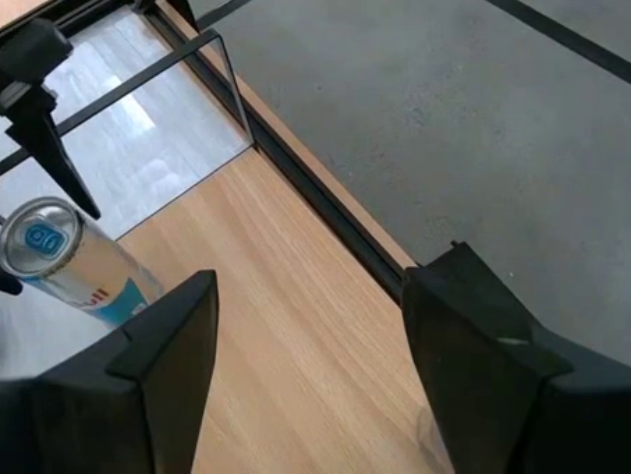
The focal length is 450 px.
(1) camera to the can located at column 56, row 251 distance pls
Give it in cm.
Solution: about 26 cm
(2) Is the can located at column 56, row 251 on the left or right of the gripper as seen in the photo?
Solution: left
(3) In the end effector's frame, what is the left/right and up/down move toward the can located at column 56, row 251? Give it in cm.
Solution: 13 cm to the left, 5 cm down
